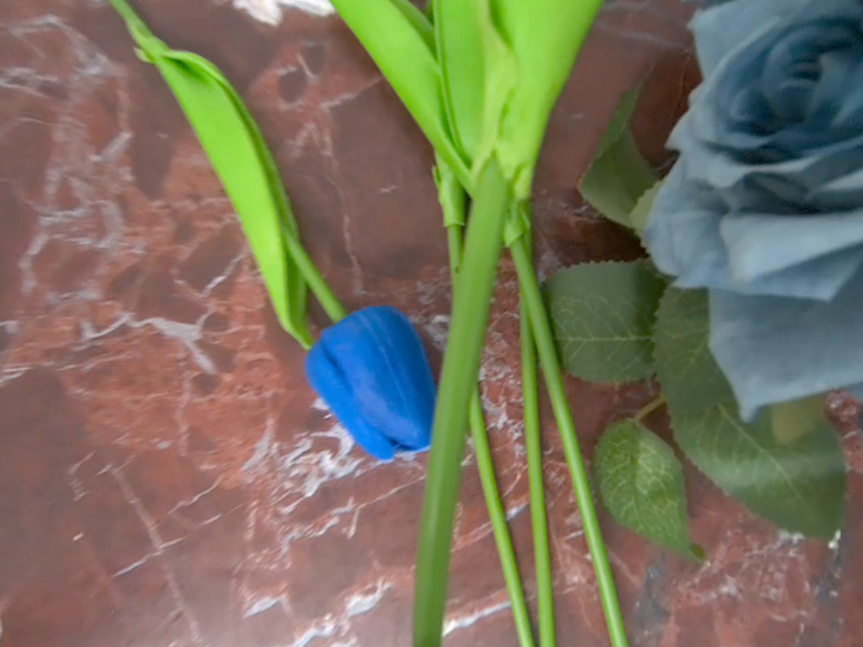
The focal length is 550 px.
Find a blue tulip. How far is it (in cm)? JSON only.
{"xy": [369, 372], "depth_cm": 15.7}
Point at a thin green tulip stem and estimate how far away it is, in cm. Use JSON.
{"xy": [532, 305], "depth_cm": 17.1}
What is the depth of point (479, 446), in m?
0.183
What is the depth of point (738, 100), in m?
0.109
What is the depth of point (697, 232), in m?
0.114
